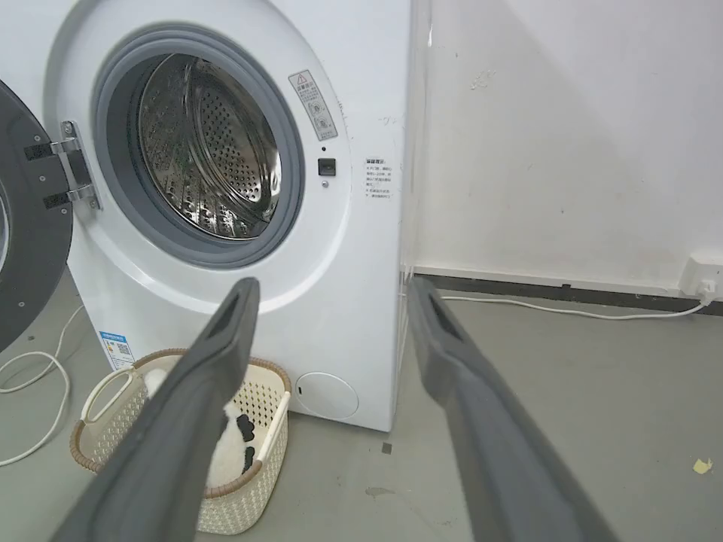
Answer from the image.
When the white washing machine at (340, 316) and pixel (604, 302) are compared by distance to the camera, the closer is the white washing machine at (340, 316).
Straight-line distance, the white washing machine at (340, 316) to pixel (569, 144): 69.0 centimetres.
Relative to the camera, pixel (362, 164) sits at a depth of 43.4 centimetres.
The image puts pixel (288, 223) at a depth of 51.3 centimetres.
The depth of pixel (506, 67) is 81.9 centimetres.
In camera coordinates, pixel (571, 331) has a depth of 94.5 centimetres.
